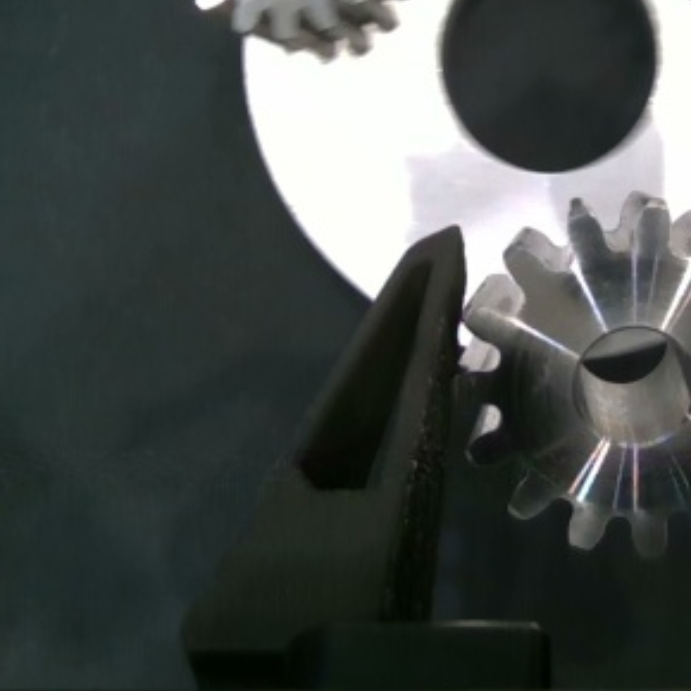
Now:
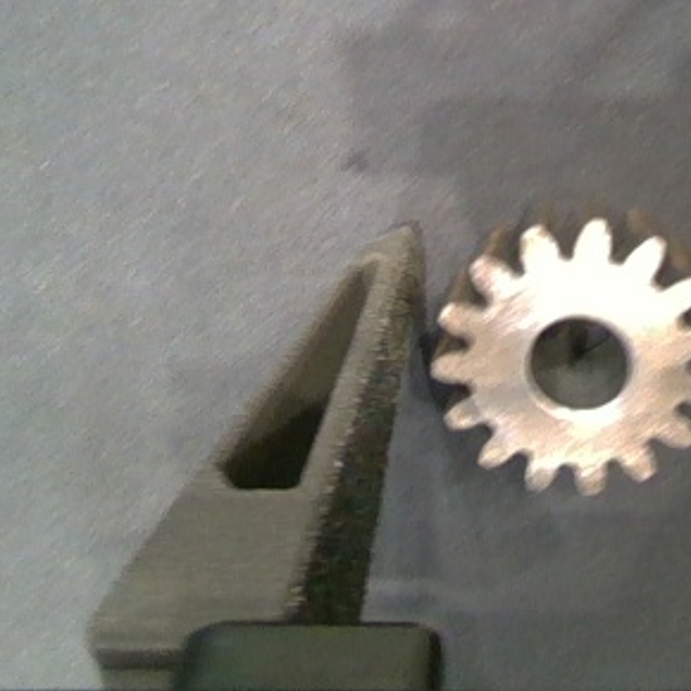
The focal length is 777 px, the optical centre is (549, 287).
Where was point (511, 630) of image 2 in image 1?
out of view
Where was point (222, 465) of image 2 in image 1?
on the gripper
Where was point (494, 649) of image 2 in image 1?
out of view
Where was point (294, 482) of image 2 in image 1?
on the gripper
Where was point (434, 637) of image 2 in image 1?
on the gripper
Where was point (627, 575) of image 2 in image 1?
out of view
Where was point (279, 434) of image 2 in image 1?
on the gripper
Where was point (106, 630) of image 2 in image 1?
on the gripper
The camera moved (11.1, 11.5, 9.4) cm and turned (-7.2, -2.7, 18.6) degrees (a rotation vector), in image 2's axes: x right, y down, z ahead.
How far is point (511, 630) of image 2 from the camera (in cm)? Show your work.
Same point in image 1: out of view, so can't triangulate
Depth by eye ~ 15.5 cm
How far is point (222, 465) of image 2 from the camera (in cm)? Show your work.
Same point in image 1: it moves with the camera, so can't triangulate
Depth by eye ~ 7.8 cm
